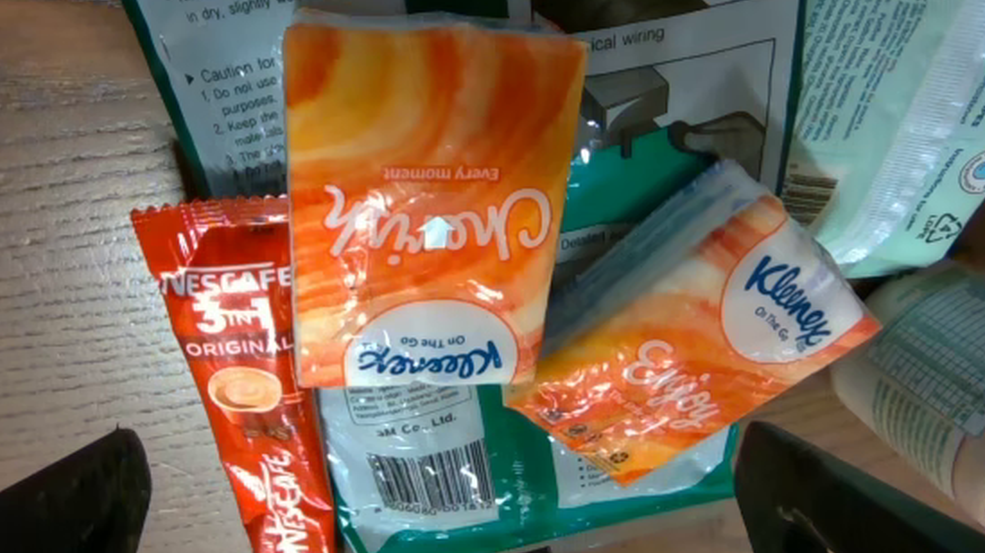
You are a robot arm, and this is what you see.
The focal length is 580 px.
Q: Based on the wrist camera, what up or down move of the end effector aligns it with the larger tissue pack at [411, 198]?
(1) up: 0.039 meters (2) down: 0.039 meters
A: (1) up: 0.039 meters
Q: how far left or right do the fingers have to go to be in line with the sachet at [250, 413]
(1) left: 0.047 meters (2) right: 0.047 meters
A: (1) left: 0.047 meters
Q: How far should the hand move laterally to line up with the larger tissue pack at [411, 198]? Report lengths in m.
A: Left: 0.004 meters
Q: How far forward is the larger tissue pack at [411, 198], measured from the fingertips along where the gripper points?
(1) 0.037 meters (2) 0.053 meters (3) 0.026 meters
A: (3) 0.026 meters
